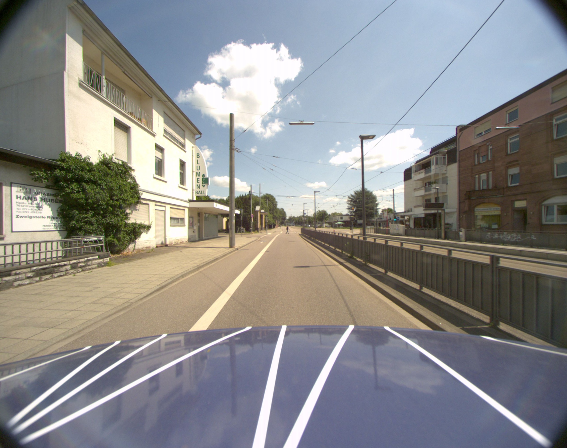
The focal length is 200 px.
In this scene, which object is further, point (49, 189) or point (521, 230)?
point (521, 230)

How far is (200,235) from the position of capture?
19.8m

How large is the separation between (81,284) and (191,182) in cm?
1331

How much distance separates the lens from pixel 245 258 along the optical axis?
10.4 m

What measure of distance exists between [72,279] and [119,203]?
4.29m

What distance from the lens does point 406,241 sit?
63.7 ft

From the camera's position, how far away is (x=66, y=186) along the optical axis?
7167 millimetres

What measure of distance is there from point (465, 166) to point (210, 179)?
3186cm

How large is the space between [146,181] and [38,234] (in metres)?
5.88

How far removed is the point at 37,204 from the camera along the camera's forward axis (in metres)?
6.60

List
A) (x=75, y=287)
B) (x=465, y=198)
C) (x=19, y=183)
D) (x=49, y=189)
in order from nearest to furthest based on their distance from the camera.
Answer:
1. (x=75, y=287)
2. (x=19, y=183)
3. (x=49, y=189)
4. (x=465, y=198)

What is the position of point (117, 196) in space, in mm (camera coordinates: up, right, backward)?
(1353, -7645, -9123)

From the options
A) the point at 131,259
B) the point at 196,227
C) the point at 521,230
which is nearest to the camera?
the point at 131,259

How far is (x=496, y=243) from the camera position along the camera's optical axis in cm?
1323

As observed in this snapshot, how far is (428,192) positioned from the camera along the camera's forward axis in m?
30.7

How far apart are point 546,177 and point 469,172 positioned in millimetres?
8015

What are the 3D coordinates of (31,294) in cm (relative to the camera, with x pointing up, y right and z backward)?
(-159, -591, -464)

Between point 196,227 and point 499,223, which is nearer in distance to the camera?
point 196,227

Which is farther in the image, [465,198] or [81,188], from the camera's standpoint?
[465,198]

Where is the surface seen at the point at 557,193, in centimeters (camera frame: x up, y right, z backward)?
(279, 2362, -1724)

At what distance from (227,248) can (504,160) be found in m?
30.1

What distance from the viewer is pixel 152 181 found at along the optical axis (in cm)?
1231

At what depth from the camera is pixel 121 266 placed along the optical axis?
774cm
